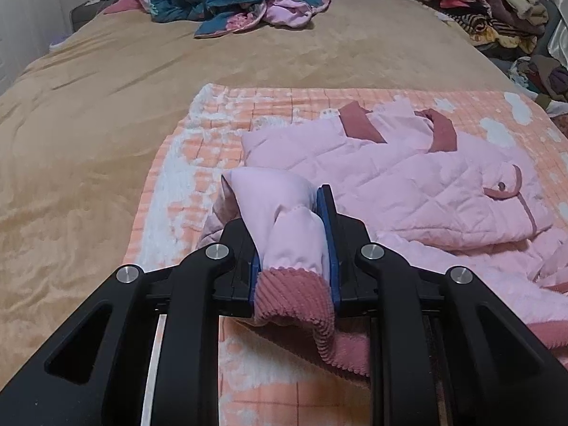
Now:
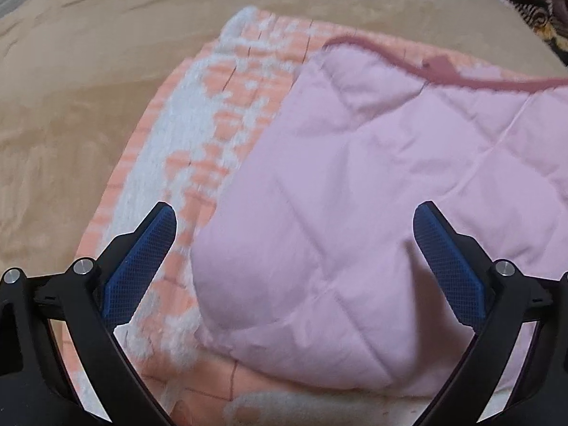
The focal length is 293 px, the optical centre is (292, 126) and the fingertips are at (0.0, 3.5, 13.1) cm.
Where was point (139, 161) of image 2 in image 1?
[151, 211]
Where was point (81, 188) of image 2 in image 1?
[115, 233]
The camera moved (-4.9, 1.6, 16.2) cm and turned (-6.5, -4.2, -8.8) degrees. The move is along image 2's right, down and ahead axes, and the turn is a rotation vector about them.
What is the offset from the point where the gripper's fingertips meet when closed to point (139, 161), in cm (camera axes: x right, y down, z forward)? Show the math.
Same point in image 1: (151, 211)
Lens distortion: too large to triangulate
Estimated depth: about 25.5 cm
Right of the camera: about -14.8 cm
Down from the camera: about 3.5 cm
From the fingertips = (right, down, depth) - fingertips = (-14.8, 3.5, 25.5) - (0.0, 3.5, 13.1) = (-14.8, 0.0, 12.4) cm
Between the fingers? no
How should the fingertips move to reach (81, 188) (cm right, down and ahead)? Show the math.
Same point in image 1: (115, 233)
Lens distortion: too large to triangulate
Estimated depth: about 22.5 cm
Right of the camera: about -20.5 cm
Down from the camera: about 6.0 cm
From the fingertips = (right, down, depth) - fingertips = (-20.5, 6.0, 22.5) - (0.0, 3.5, 13.1) = (-20.5, 2.5, 9.4) cm
Between the fingers? no
